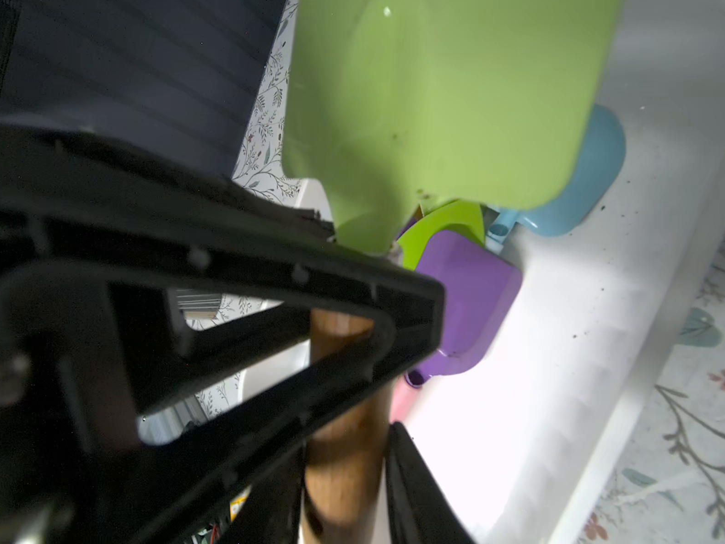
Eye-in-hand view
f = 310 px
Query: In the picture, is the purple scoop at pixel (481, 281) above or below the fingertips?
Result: Above
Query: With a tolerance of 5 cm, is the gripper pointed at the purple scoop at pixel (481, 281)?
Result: No
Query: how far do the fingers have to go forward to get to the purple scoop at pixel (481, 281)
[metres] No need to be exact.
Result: 0.11 m
